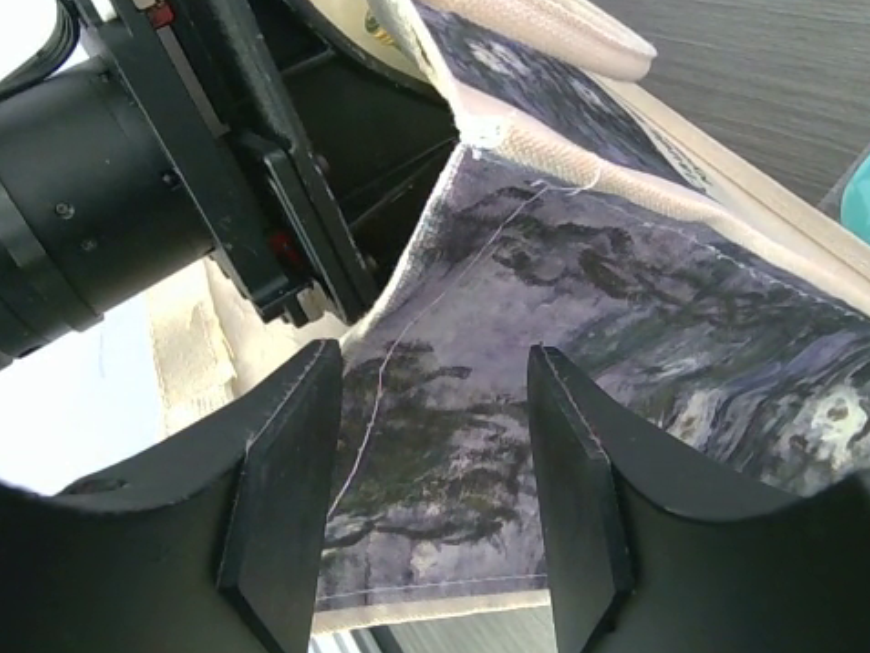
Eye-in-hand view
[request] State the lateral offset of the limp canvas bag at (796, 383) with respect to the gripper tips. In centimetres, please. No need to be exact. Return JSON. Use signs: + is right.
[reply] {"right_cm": 15}
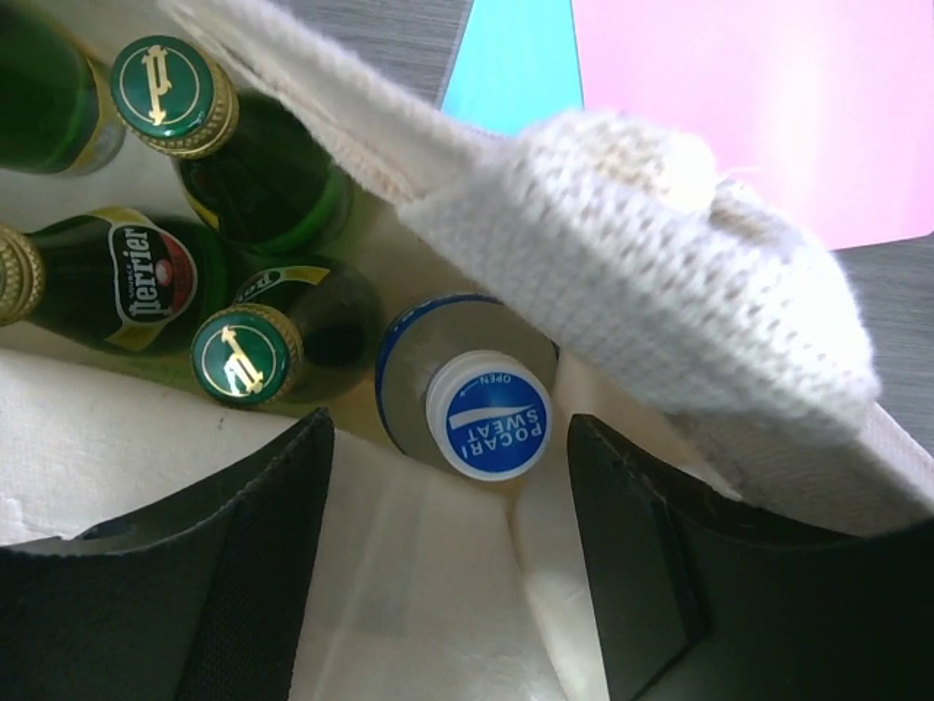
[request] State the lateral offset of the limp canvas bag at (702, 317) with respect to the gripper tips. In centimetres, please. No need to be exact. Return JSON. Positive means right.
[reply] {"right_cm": 4}
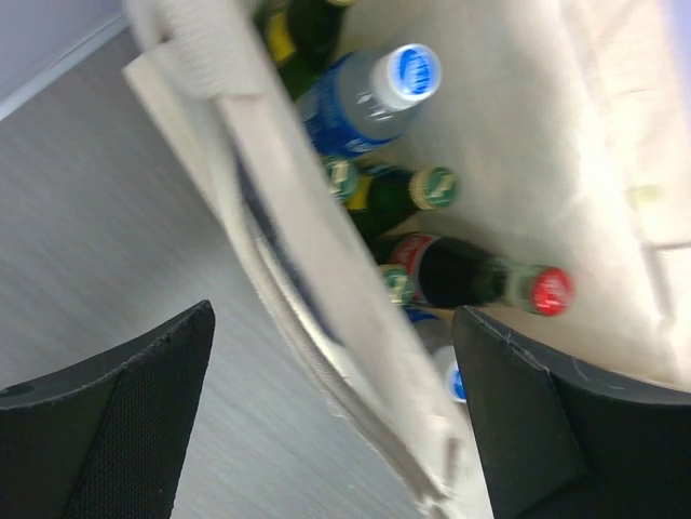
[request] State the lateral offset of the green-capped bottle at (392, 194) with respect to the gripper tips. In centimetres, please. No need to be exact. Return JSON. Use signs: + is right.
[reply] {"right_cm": 4}
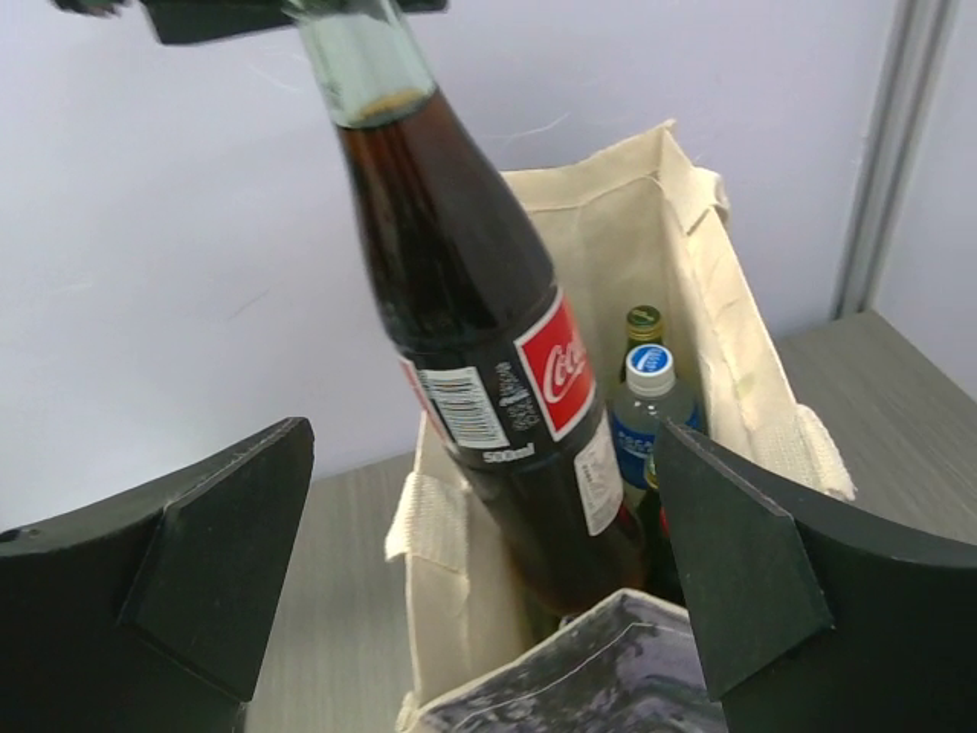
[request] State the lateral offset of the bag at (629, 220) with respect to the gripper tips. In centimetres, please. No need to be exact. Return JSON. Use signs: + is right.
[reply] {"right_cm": 10}
